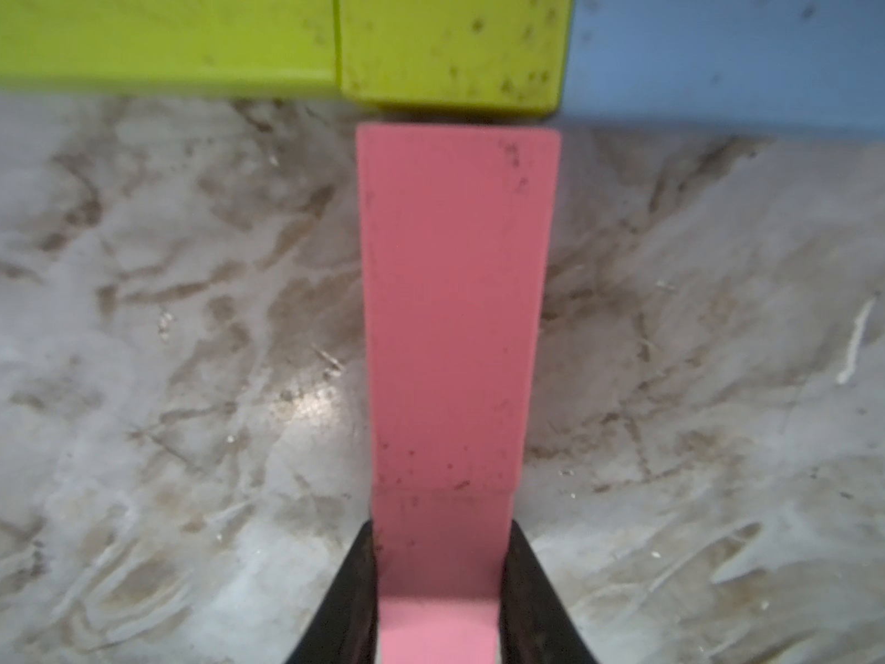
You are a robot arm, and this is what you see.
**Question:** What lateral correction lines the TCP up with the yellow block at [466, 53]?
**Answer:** 0.1 inches to the right.

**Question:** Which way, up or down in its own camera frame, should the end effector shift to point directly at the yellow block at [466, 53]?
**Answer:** Up.

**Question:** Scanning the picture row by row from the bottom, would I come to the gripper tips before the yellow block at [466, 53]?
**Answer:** Yes.

